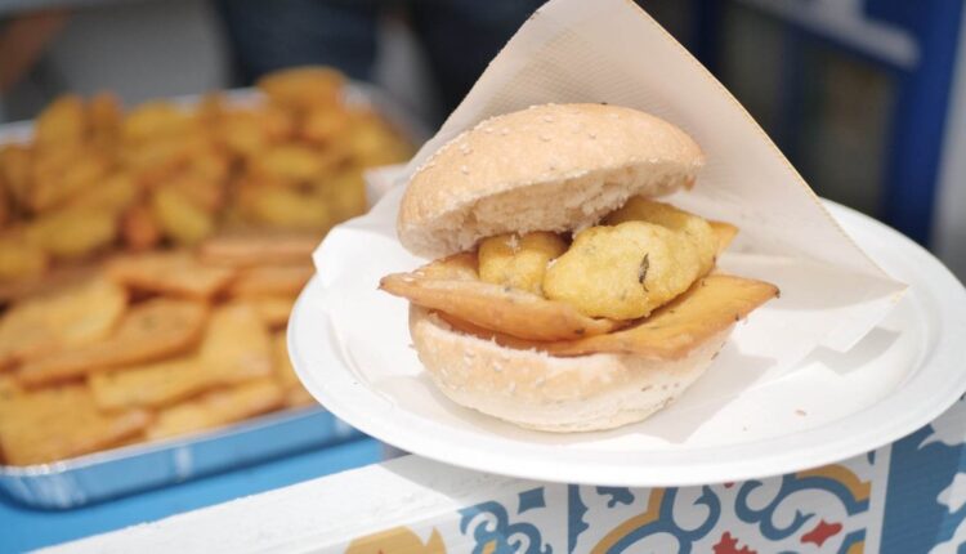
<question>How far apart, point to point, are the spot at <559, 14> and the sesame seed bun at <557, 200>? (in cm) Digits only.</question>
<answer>6</answer>
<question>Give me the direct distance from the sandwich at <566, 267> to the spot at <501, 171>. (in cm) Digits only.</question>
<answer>3</answer>
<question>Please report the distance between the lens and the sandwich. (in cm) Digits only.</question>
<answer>45</answer>
